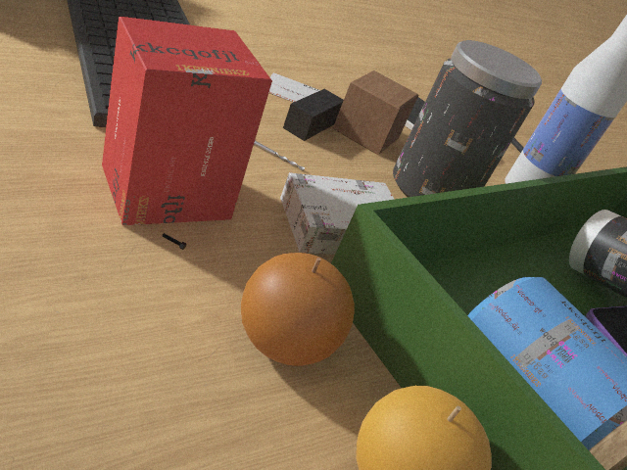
Looking at the cube at (374, 112) and the box at (180, 121), the camera sits closer to the box.
Of the block at (313, 114) and the point at (389, 220), nearest the camera position is the point at (389, 220).
Measured in 3D, the distance from the jar at (466, 120) to the cube at (374, 112) is 12.0 cm.
